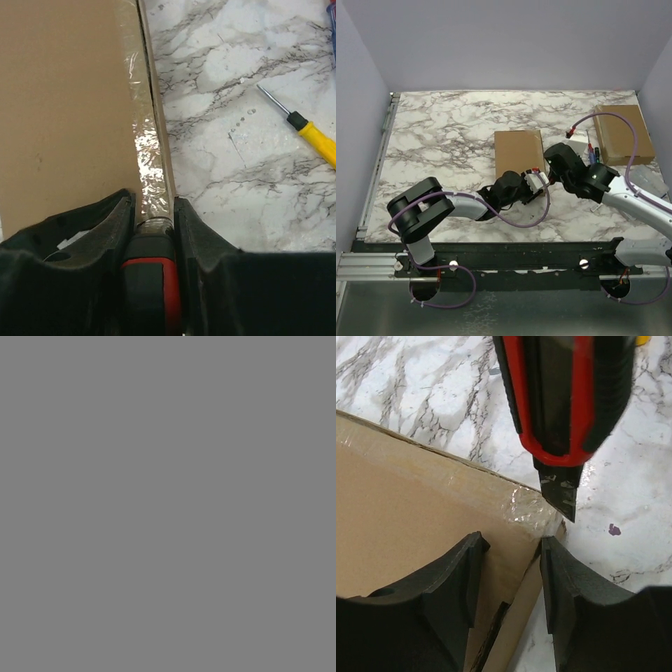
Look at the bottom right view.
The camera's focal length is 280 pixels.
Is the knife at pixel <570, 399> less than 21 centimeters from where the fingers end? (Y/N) Y
